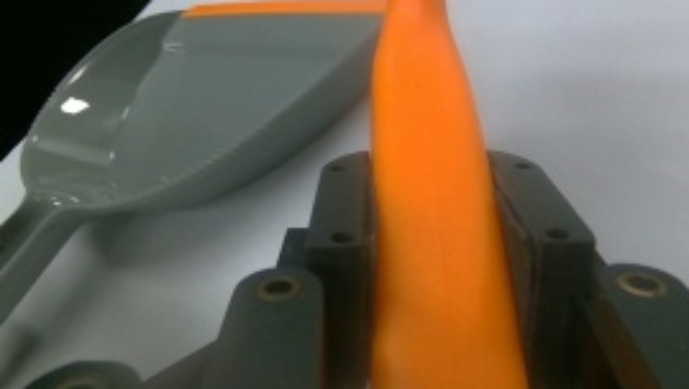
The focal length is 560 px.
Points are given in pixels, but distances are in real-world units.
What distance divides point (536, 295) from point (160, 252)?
180mm

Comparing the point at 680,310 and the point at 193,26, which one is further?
the point at 193,26

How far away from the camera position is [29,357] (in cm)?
22.6

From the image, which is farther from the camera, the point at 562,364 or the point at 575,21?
the point at 575,21

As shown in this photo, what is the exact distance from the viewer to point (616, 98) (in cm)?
16.3

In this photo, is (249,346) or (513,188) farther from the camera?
(513,188)

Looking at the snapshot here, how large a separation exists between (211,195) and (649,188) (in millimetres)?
150

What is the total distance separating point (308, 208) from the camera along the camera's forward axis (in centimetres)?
19.9

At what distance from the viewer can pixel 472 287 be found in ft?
0.256

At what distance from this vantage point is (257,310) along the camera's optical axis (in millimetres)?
66

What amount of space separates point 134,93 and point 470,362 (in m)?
0.279

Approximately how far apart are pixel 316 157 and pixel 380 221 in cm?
12.8

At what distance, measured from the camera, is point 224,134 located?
25.0 centimetres

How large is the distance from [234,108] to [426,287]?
19.7 centimetres

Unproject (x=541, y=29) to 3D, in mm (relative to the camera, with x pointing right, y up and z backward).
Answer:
(71, 60, -195)

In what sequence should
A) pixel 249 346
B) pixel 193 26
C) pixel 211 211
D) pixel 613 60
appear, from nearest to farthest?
pixel 249 346
pixel 613 60
pixel 211 211
pixel 193 26

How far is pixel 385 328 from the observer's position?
0.078 meters

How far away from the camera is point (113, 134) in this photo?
283mm

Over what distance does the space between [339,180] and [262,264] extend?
10.5 cm

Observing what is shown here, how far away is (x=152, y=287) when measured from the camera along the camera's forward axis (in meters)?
0.215

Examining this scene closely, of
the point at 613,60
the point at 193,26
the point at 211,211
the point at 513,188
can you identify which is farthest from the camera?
the point at 193,26

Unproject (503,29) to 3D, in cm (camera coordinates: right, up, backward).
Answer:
(6.0, 6.3, -20.5)

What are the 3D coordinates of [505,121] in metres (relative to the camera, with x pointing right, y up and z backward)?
(0.053, 0.024, -0.179)
